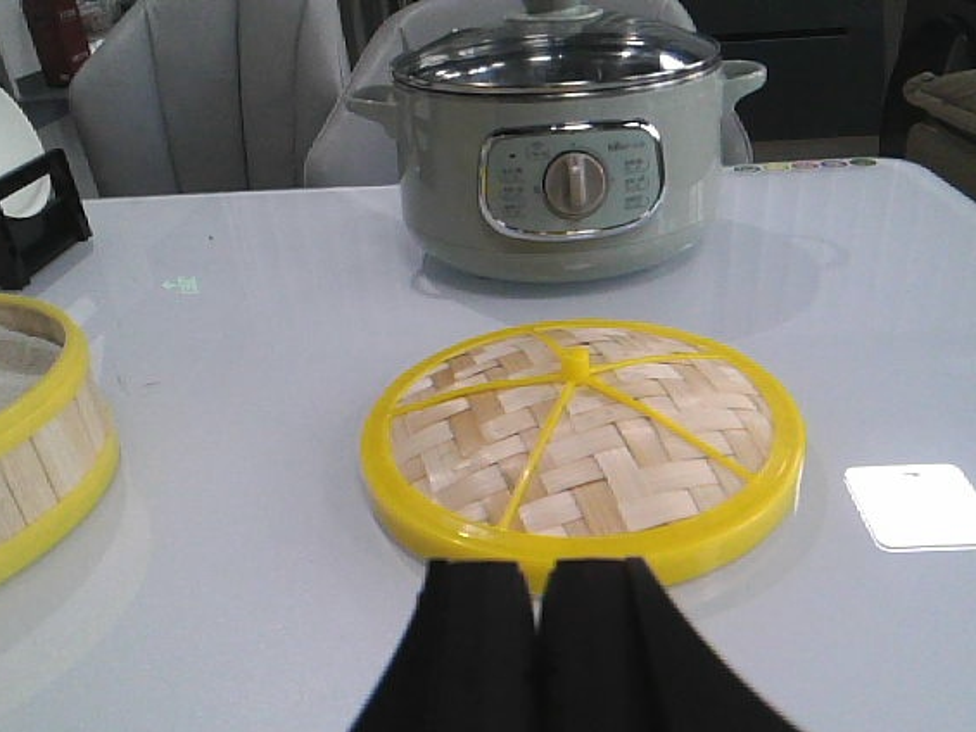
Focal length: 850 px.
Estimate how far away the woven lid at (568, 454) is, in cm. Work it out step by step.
Actual span ≈ 21.0 cm
Endpoints: (361, 465), (805, 443)
Apparent span = √((805 - 361)² + (465 - 443)²) = 445 px
Distance = focal length · actual span / apparent span = 850 · 21.0 / 445 = 40.1 cm
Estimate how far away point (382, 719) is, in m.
0.082
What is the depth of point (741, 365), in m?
0.460
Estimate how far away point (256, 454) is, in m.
0.449
